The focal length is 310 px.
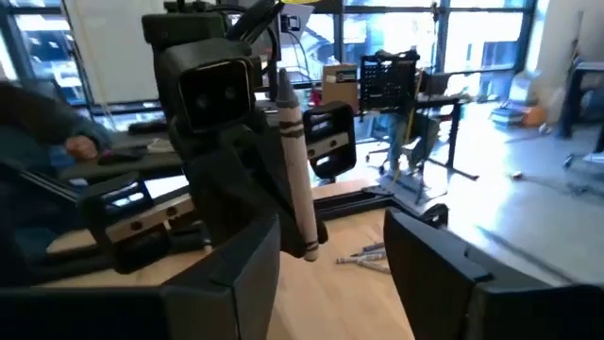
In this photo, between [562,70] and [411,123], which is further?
[562,70]

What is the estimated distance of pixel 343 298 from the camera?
453 millimetres

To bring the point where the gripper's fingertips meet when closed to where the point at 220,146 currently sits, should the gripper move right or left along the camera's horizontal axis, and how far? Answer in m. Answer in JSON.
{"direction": "left", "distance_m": 0.065}

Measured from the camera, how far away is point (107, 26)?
2361 mm

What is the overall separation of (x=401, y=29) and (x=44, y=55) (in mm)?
3549

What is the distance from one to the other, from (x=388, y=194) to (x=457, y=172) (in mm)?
2790

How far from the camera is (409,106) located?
7.949ft

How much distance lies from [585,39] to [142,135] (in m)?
6.089

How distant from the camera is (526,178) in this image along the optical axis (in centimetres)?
294.7

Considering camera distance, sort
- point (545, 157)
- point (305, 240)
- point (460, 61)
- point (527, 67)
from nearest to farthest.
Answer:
point (305, 240), point (545, 157), point (460, 61), point (527, 67)

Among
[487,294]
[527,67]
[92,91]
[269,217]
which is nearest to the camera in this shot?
[487,294]

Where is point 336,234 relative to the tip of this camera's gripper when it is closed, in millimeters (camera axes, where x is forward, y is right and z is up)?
(508, 47, -112)

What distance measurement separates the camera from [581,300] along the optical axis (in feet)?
0.125

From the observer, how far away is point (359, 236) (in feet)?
1.988

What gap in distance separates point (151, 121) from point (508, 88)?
5.184 metres

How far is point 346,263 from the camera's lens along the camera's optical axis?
0.529m

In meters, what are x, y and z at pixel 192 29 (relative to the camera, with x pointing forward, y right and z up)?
(0.225, -0.085, 0.104)

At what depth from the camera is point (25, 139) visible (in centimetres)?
102.6

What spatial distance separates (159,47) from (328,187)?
0.614 m

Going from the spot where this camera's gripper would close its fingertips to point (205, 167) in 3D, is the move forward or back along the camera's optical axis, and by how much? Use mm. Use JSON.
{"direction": "forward", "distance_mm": 63}

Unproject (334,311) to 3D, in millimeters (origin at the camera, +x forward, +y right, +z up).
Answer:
(431, 38, -199)

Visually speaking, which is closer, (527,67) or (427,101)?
(427,101)

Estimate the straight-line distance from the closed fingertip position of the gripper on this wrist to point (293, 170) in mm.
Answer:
34

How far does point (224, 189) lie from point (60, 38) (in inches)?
129.63

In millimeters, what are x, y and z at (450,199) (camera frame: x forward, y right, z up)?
(2649, 1238, -260)

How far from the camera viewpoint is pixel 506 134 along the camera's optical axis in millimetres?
4257

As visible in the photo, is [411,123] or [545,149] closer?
[411,123]
